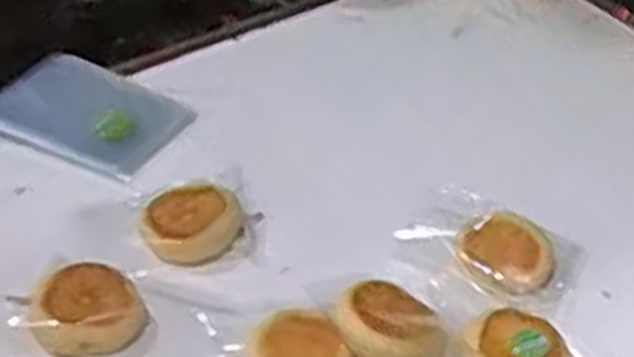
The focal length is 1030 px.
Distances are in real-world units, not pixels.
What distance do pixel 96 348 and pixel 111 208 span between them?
18.5 cm

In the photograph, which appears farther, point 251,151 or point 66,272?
point 251,151

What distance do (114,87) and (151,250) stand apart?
0.896 ft

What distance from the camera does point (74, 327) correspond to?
0.955 meters

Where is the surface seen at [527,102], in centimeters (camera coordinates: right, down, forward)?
(26.2, -9.6, 126.9)

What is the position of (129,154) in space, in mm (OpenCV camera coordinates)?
(-205, -27, 1179)

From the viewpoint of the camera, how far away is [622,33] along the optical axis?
1.373 m

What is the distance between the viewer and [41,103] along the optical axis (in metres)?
1.208

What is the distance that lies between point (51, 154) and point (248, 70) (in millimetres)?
267

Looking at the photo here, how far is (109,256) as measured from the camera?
1029mm

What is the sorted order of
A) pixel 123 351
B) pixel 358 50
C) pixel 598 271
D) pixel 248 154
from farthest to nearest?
pixel 358 50
pixel 248 154
pixel 598 271
pixel 123 351

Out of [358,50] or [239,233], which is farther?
[358,50]

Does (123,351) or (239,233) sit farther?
(239,233)

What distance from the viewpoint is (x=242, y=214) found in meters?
1.060

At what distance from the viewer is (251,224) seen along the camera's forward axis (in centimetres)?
106.7

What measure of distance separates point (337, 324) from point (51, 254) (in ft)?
0.970

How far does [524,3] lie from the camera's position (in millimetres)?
1430

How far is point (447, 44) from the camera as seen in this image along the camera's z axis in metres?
1.372

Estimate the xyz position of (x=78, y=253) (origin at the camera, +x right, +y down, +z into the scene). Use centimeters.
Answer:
(-22.7, 7.2, 103.3)

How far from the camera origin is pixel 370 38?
1371 mm

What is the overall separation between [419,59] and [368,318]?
503 millimetres

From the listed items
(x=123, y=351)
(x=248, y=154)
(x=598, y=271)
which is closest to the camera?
(x=123, y=351)

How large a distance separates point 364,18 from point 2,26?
21.42 inches
